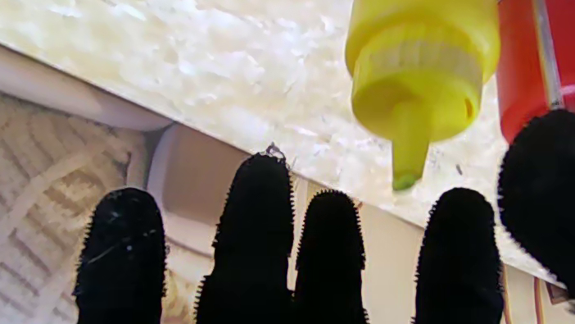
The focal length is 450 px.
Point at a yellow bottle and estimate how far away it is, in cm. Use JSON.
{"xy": [423, 24], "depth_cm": 12.2}
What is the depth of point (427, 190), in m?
0.449
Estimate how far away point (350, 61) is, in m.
0.140
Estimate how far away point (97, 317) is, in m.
0.091
